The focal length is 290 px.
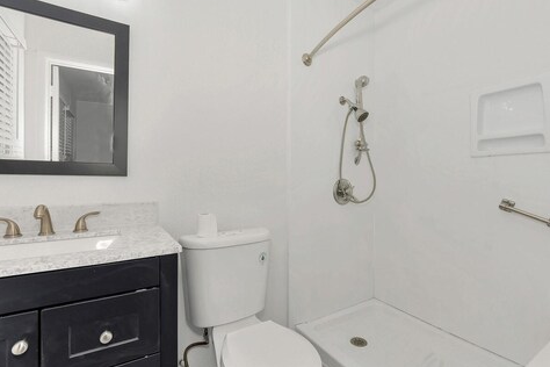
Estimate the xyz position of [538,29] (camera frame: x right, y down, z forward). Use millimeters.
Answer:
(1298, -752, 1388)

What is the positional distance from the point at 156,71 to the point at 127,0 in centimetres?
32

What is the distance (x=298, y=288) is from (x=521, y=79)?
169 cm

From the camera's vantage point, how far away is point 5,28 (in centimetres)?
121

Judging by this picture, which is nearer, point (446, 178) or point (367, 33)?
point (446, 178)

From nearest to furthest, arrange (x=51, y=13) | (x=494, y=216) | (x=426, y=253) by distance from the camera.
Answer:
1. (x=51, y=13)
2. (x=494, y=216)
3. (x=426, y=253)

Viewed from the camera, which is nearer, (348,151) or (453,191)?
(453,191)

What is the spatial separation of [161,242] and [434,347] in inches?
65.0

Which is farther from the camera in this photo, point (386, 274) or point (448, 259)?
point (386, 274)

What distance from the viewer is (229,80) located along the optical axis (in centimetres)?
166

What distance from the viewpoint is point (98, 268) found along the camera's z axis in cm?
90

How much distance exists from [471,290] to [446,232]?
0.36 m

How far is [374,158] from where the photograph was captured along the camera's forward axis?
86.8 inches

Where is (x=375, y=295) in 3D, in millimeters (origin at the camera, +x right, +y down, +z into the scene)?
(792, 880, 2231)

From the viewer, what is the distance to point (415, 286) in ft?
6.36

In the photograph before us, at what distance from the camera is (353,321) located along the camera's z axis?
197cm

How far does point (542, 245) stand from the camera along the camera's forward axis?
4.50 ft

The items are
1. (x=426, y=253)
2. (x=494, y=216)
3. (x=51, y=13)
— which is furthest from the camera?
(x=426, y=253)

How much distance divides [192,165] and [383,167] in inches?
54.5

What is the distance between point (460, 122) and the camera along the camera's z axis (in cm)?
171

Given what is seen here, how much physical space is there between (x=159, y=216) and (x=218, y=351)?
68cm

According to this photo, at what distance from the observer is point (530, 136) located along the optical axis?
4.68ft

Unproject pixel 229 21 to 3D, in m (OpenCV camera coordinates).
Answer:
(-0.25, -0.89, 1.67)
